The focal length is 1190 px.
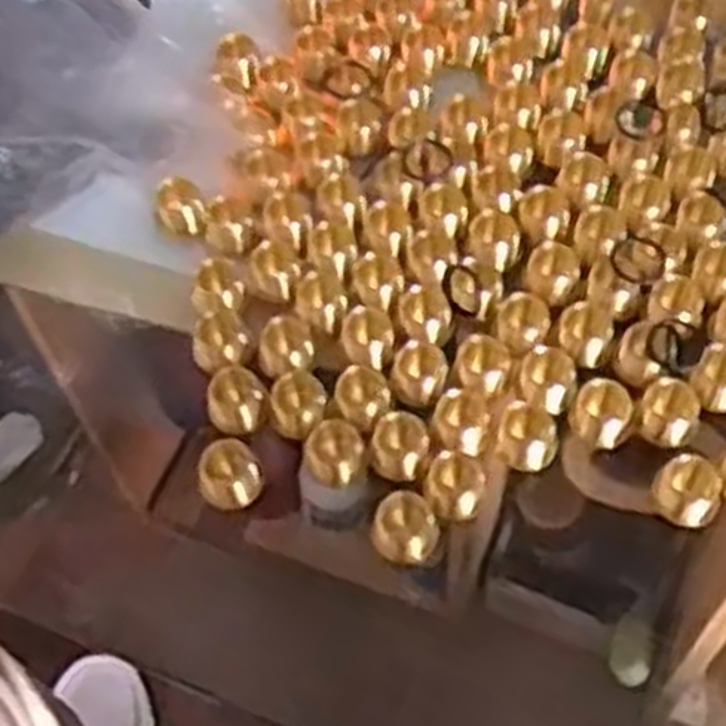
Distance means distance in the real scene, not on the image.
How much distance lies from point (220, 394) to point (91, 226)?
0.093 meters

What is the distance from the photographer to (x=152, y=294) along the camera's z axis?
1.574 feet

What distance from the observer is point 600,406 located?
1.343 ft

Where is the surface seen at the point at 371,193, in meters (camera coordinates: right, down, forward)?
(0.003, -0.064, 0.442)

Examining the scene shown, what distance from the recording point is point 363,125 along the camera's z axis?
46.1 centimetres

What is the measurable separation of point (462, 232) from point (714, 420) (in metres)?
0.112

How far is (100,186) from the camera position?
1.484 feet

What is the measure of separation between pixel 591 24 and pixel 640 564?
0.487 meters

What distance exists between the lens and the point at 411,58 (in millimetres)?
477

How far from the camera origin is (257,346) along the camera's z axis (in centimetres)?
42.1

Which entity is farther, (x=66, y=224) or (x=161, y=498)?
(x=161, y=498)

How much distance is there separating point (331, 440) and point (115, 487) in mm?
533

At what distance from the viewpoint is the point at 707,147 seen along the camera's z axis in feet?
1.475

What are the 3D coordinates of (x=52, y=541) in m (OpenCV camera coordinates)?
(-0.235, 0.133, 0.918)

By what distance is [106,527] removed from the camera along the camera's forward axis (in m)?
0.911

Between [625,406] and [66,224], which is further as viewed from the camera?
[66,224]

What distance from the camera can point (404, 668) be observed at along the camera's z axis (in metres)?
0.887

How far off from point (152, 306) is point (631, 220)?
0.635 ft

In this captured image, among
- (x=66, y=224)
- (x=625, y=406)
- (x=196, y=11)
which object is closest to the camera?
(x=625, y=406)

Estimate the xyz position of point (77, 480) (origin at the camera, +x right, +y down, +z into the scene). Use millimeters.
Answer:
(-216, 87, 912)

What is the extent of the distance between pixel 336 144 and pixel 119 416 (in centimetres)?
46.9

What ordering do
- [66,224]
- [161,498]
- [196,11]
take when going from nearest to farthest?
[66,224], [196,11], [161,498]

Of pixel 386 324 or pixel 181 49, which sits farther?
pixel 181 49
